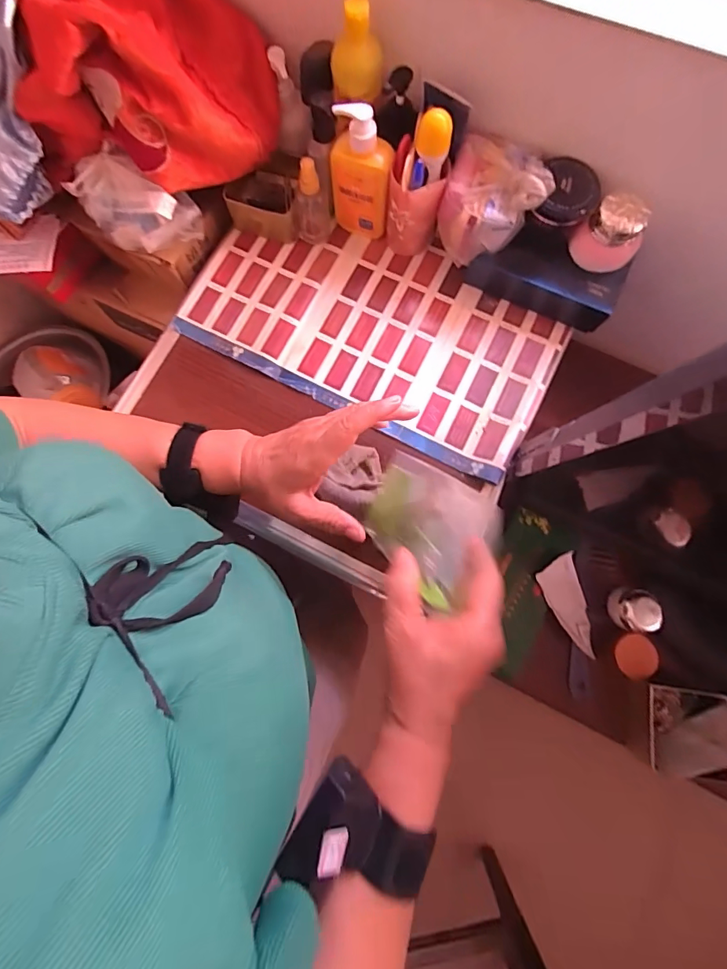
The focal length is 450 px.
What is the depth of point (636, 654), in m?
0.618
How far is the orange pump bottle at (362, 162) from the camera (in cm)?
55.4
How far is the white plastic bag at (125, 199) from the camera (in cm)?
57.2
